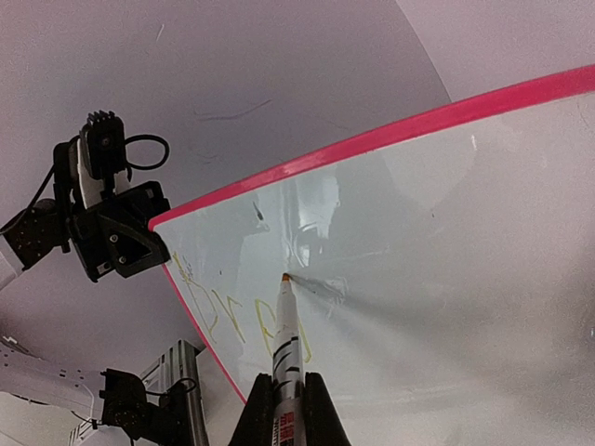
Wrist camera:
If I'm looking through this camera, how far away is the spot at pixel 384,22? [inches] 19.6in
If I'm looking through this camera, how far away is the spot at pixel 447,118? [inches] 2.8in
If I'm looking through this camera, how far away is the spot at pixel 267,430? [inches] 2.6in
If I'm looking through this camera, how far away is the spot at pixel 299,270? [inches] 5.3in
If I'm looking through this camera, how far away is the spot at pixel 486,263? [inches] 3.1in
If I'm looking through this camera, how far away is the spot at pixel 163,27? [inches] 15.7in
